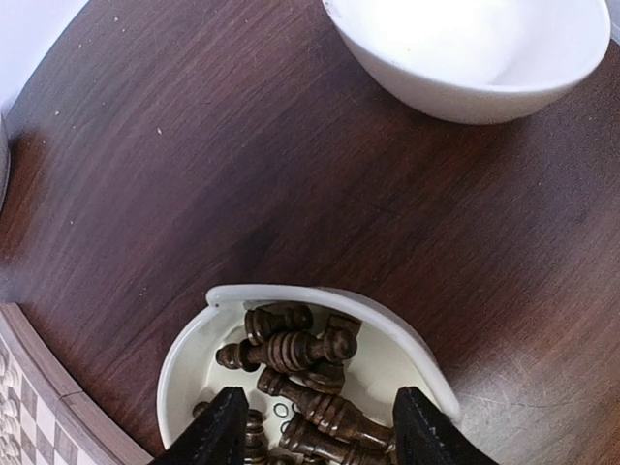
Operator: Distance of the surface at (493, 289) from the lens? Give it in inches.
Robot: 5.1 inches
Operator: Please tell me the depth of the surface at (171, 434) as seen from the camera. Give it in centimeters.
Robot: 12.3 centimeters
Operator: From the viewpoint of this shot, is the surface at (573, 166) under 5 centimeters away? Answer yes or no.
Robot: no
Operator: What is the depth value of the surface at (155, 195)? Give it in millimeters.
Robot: 186 millimeters
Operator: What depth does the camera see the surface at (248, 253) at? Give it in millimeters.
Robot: 162 millimeters
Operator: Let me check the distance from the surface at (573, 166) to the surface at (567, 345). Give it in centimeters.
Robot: 8.6 centimeters
